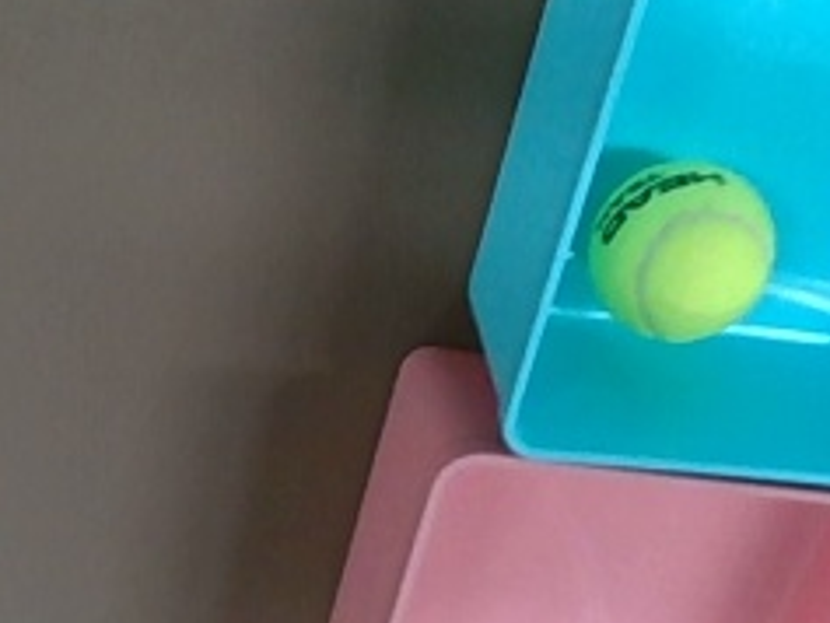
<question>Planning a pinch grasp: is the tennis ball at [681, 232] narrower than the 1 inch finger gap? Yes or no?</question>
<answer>No.</answer>
